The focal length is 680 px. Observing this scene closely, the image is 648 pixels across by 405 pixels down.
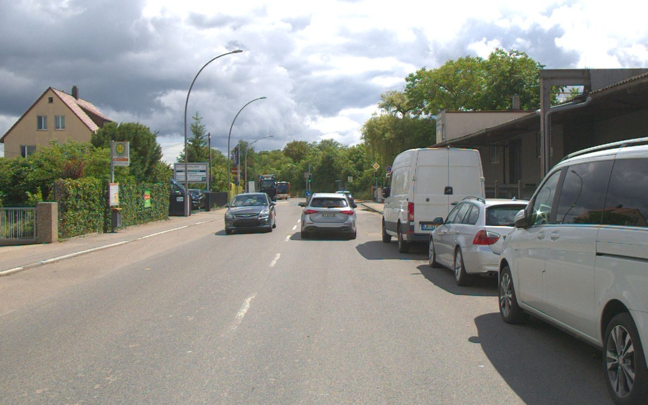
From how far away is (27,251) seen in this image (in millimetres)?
17937

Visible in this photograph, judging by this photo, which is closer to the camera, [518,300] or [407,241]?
[518,300]

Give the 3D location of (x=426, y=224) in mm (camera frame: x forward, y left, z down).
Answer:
(16320, -2485, 512)

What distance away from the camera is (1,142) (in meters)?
66.1

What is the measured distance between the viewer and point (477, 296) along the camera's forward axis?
1006 cm

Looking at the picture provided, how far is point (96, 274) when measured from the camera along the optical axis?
12.9 metres

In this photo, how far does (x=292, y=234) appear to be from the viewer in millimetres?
23830

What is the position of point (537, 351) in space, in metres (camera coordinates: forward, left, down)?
(6.54, -2.07, 1.37)

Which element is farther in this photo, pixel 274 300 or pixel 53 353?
pixel 274 300

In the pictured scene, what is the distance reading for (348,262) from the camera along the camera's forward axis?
1454 centimetres

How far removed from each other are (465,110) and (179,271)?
2076 inches

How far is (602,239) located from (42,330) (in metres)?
6.02

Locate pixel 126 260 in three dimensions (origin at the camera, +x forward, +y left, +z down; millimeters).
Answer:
(15492, 4476, 1270)

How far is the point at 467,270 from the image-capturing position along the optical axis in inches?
433

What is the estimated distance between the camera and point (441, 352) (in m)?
6.59

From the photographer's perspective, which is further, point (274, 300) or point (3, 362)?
point (274, 300)

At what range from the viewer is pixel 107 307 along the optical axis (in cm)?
906

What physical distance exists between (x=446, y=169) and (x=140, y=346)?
10811 mm

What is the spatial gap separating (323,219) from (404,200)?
447 centimetres

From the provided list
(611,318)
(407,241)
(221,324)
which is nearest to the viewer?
(611,318)

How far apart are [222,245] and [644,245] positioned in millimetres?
15337

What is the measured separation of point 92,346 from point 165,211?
1207 inches

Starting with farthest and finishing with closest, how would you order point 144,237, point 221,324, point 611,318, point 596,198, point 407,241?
point 144,237
point 407,241
point 221,324
point 596,198
point 611,318
